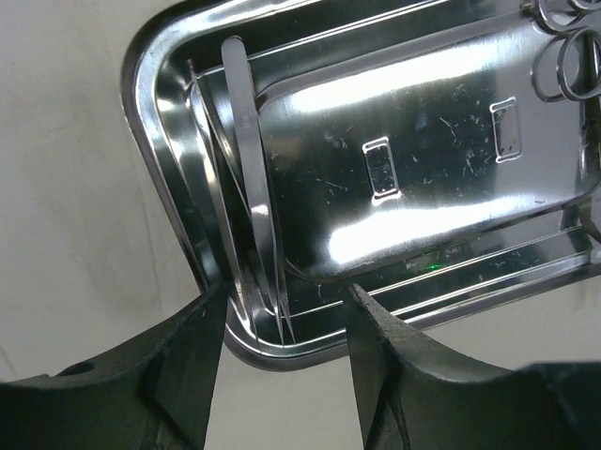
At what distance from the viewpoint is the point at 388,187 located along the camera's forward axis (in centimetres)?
16.7

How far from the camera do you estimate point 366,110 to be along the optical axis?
15.6 centimetres

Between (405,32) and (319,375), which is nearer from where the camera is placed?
(405,32)

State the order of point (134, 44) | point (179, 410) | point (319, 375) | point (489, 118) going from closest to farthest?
point (179, 410), point (134, 44), point (489, 118), point (319, 375)

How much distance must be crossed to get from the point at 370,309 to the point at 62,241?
13.9 cm

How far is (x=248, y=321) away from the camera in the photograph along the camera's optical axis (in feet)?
0.585

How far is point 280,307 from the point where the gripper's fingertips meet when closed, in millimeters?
35

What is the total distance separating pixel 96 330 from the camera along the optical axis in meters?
0.175

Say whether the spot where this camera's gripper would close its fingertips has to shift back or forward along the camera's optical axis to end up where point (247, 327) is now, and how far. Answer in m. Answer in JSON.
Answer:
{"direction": "forward", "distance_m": 0.031}

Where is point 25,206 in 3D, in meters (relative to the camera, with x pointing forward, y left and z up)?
(0.155, 0.121, 0.009)

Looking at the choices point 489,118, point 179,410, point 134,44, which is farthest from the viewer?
point 489,118

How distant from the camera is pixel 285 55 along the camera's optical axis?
14.6cm

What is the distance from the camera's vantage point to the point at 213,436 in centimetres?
20.2

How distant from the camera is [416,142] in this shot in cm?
16.2

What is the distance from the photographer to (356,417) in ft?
0.680

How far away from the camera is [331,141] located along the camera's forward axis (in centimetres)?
15.8

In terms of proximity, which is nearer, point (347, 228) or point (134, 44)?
point (134, 44)

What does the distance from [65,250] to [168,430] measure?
119mm

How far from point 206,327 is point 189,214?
64mm

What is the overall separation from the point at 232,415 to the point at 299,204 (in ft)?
0.405

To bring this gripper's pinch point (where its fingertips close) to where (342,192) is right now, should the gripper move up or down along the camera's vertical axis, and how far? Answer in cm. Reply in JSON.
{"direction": "up", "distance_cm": 4.0}

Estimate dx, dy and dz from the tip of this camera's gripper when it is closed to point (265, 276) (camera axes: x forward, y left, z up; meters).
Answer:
(0.025, 0.011, 0.002)

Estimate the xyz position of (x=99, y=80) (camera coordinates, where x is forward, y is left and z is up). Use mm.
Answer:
(144, 82, 59)

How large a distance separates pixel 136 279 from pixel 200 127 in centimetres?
7.7

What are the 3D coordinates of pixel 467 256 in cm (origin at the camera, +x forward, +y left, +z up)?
(18.2, -8.0, -1.4)
